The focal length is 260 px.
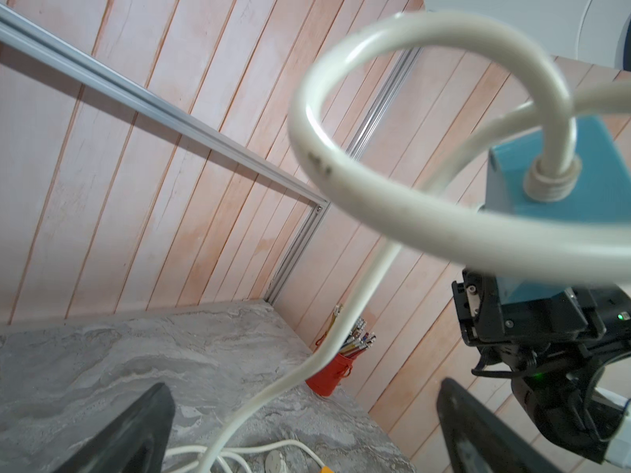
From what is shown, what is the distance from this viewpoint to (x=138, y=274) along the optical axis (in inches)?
20.41

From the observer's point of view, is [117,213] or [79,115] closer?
[79,115]

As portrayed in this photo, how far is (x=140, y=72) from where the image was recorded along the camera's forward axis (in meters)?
0.373

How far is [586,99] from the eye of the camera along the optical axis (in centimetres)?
6.5

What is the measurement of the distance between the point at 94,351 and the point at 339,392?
0.543m

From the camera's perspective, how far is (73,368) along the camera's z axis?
1.228 ft

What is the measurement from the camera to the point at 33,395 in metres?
0.322

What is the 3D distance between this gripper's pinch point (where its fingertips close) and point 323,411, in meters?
0.600

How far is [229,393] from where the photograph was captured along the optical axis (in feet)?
1.624

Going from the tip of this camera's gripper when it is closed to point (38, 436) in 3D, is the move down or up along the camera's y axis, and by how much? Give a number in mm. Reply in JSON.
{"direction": "down", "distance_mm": 168}

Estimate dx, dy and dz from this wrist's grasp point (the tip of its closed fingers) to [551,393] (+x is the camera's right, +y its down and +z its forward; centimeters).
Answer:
(24.8, 10.0, 18.7)

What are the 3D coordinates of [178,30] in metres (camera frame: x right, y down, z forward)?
(-0.201, -0.281, 0.385)

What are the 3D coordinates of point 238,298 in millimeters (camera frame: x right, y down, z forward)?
(-241, 181, 811)

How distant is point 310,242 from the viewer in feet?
2.908

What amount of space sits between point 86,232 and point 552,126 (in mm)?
549

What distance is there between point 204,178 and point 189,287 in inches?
10.49

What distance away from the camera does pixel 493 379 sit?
24.83 inches

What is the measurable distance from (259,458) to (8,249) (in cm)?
46.9

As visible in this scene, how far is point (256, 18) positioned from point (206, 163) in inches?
9.96

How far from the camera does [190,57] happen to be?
414 millimetres

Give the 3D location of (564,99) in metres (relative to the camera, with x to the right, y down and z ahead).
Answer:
(0.060, -0.031, 0.067)

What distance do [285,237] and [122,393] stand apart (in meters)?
0.539

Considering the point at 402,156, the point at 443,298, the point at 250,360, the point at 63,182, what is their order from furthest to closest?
the point at 402,156 > the point at 443,298 > the point at 250,360 > the point at 63,182

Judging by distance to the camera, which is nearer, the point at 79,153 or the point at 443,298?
the point at 79,153

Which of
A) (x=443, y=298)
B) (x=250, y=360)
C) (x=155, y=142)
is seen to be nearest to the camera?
(x=155, y=142)

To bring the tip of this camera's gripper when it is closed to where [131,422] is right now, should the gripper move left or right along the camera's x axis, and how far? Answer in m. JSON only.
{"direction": "left", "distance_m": 0.047}

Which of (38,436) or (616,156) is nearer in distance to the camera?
(616,156)
